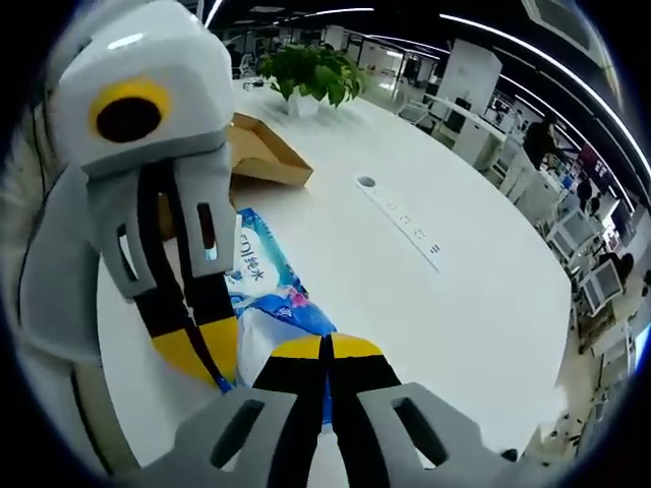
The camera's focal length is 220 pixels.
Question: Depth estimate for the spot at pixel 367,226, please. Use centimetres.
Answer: About 37.5 cm

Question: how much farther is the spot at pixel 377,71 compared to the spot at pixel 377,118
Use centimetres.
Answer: About 367.3 cm

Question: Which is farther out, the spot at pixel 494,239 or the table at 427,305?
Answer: The spot at pixel 494,239

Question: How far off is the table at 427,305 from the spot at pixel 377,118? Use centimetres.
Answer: About 83.5 cm

